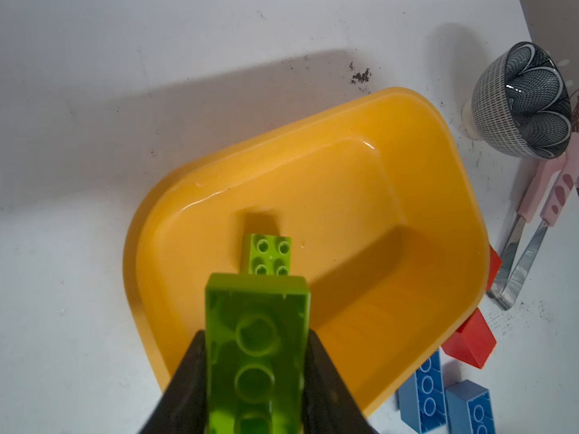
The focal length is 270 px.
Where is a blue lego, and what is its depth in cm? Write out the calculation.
Location: (420, 391)
Endpoints: (398, 396), (443, 390)
Apparent span = √((443 − 398)² + (396 − 390)²) = 45 px
Actual span ≈ 3.8 cm
Depth = focal length × actual span / apparent span = 270 × 3.8 / 45 = 22.8 cm
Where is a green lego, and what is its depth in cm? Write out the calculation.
Location: (256, 309)
Endpoints: (206, 353), (304, 353)
Apparent span = 304 − 206 = 98 px
Actual span ≈ 2.8 cm
Depth = focal length × actual span / apparent span = 270 × 2.8 / 98 = 7.7 cm
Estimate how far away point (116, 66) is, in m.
0.19
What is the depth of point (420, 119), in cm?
20.8
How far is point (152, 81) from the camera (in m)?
0.20
